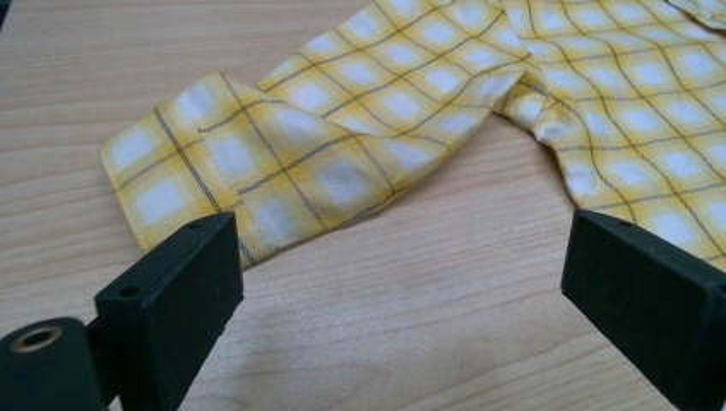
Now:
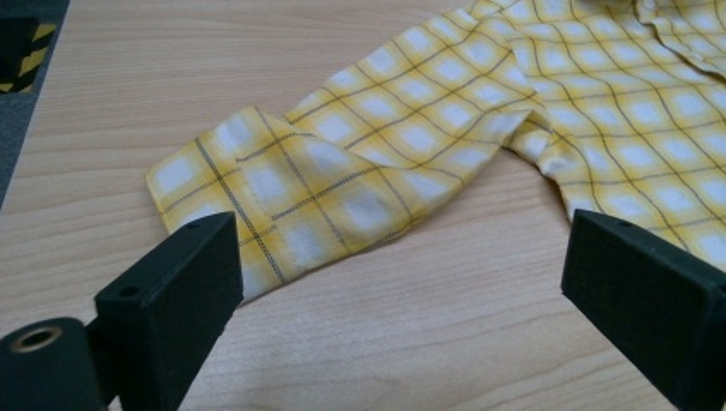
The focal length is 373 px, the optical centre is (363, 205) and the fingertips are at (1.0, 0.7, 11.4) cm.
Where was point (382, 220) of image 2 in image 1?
[361, 192]
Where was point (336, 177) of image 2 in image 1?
[309, 146]
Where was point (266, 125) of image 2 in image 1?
[231, 92]
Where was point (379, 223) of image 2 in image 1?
[357, 196]
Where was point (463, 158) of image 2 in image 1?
[450, 124]
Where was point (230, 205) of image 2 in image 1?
[191, 179]
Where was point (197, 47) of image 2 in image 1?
[163, 14]
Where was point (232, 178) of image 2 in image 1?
[193, 150]
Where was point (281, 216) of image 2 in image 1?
[248, 190]
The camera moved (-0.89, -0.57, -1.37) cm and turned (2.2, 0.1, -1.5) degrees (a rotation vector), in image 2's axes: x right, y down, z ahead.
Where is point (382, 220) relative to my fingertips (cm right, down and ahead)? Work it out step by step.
Match in image 1: (361, 192)
Lens distortion: small
Corrected for the turn = (361, 192) rotated by (-2.2, -0.1, 1.5) degrees = (361, 206)
Disparity in x = 361 - 382 = -21 px
Pixels from centre = 361 - 363 = -2 px
Depth = (focal length · move right - pixels from centre · move ahead) / disparity = (373 · (-0.89) - (-2) · (-1.37)) / (-21) = (-331.97 - 2.74) / (-21) = -334.71 / (-21) = 15.9 cm
Right of the camera = (x - centre x) · depth / focal length = (382 - 363) · 15.9 / 373 = 0.8 cm
Down from the camera = (y - centre y) · depth / focal length = (220 - 205) · 15.9 / 373 = 0.6 cm
From the fingertips = (right, down, depth) - fingertips = (0.8, 0.6, 15.9) - (1.0, 0.7, 11.4) = (-0.2, -0.1, 4.5) cm
Between the fingers? no
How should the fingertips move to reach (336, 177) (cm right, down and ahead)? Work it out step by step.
Match in image 1: (309, 146)
Lens distortion: small
Corrected for the turn = (309, 146) rotated by (-2.2, -0.1, 1.5) degrees = (310, 159)
Disparity in x = 310 - 336 = -26 px
Pixels from centre = 310 - 363 = -53 px
Depth = (focal length · move right - pixels from centre · move ahead) / disparity = (373 · (-0.89) - (-53) · (-1.37)) / (-26) = (-331.97 - 72.61) / (-26) = -404.58 / (-26) = 15.6 cm
Right of the camera = (x - centre x) · depth / focal length = (336 - 363) · 15.6 / 373 = -1.1 cm
Down from the camera = (y - centre y) · depth / focal length = (177 - 205) · 15.6 / 373 = -1.2 cm
From the fingertips = (right, down, depth) - fingertips = (-1.1, -1.2, 15.6) - (1.0, 0.7, 11.4) = (-2.1, -1.9, 4.2) cm
Between the fingers? no
